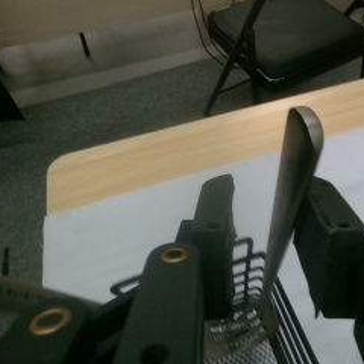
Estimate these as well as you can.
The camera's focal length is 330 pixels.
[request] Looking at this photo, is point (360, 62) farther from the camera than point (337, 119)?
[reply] yes
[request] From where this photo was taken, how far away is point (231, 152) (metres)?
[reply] 0.386 meters
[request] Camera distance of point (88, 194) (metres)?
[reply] 0.381 meters
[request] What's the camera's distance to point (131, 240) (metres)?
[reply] 0.317 meters
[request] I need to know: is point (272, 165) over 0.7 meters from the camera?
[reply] no
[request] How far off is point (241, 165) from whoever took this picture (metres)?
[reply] 0.347 meters
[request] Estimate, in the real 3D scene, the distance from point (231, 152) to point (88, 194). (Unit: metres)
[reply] 0.167 meters
